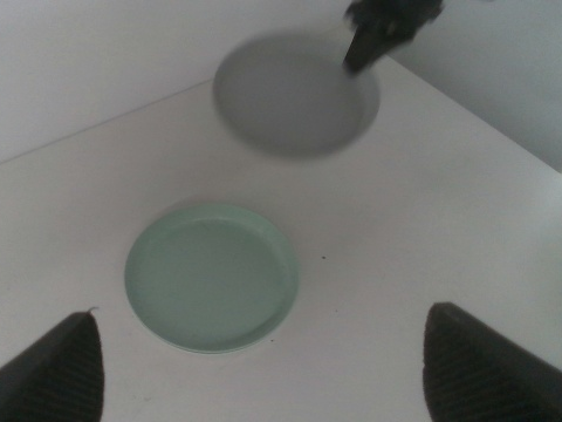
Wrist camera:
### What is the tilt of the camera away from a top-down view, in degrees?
39

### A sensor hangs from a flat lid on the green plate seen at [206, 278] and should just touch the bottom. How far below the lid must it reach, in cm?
1.2

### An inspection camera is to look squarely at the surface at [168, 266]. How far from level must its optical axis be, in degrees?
89

